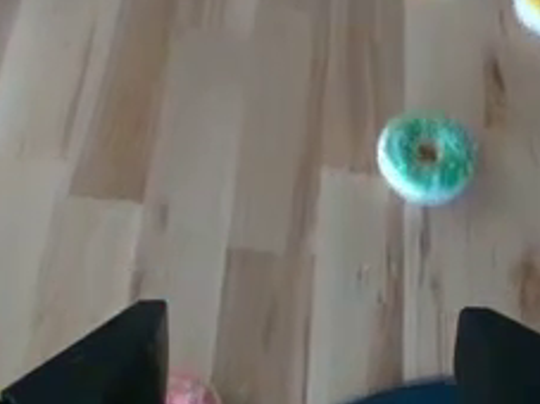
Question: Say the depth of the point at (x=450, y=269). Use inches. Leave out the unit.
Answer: 15.0

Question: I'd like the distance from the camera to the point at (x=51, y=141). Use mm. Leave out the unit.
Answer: 401

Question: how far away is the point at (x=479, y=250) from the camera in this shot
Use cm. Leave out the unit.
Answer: 38.6

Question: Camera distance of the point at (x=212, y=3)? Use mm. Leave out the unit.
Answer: 450

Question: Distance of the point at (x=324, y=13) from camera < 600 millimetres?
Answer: yep

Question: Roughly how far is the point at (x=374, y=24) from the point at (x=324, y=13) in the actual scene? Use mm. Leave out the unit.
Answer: 30

